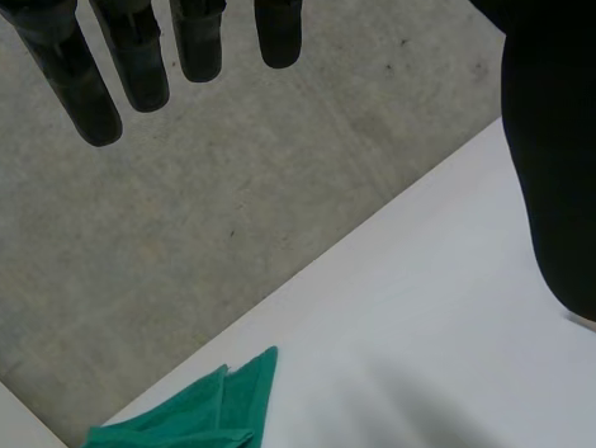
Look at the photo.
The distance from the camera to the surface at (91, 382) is 26.2 in.
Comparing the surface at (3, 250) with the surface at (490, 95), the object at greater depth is the surface at (490, 95).
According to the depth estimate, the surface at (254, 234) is 27.0 in from the camera.
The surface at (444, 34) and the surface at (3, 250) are 25.8 in apart.
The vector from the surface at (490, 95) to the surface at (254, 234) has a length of 15.5 in.
